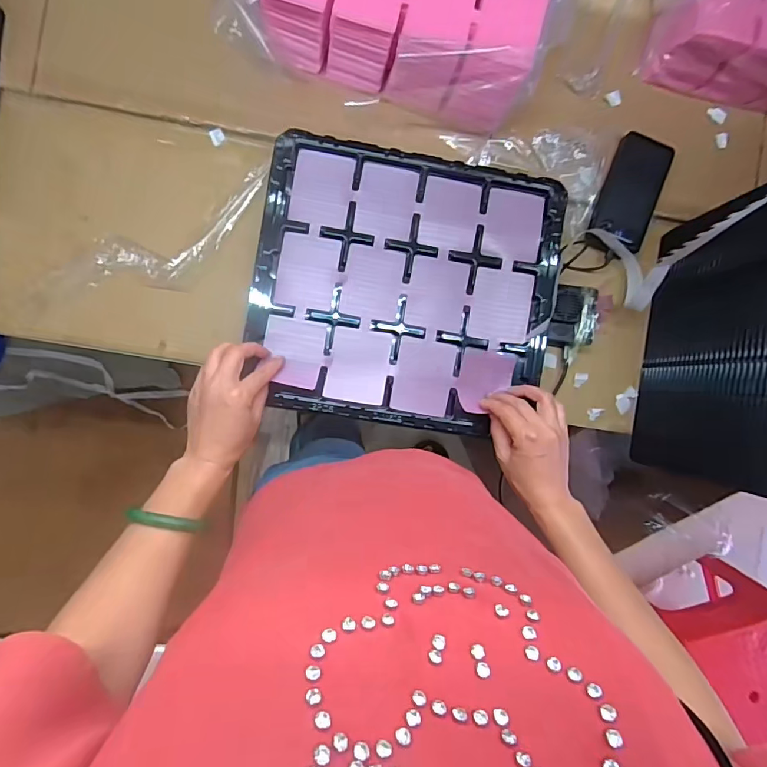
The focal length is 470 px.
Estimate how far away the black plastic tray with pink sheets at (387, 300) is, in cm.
57.8
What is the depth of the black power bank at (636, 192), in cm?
63.9
